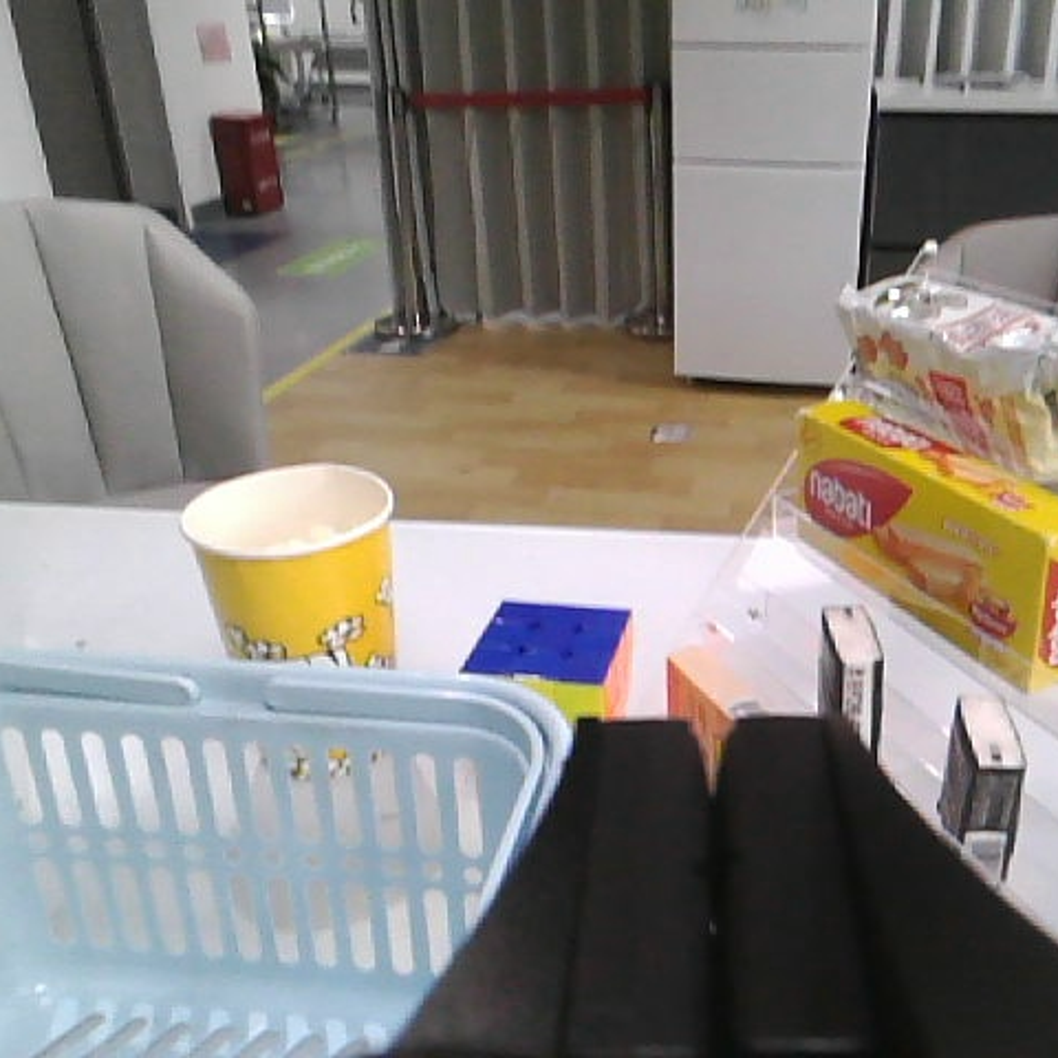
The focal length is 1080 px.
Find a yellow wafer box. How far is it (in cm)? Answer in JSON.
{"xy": [990, 556], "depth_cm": 52.4}
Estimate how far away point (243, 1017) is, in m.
0.524
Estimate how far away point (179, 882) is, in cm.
51.2
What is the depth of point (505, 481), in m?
2.913
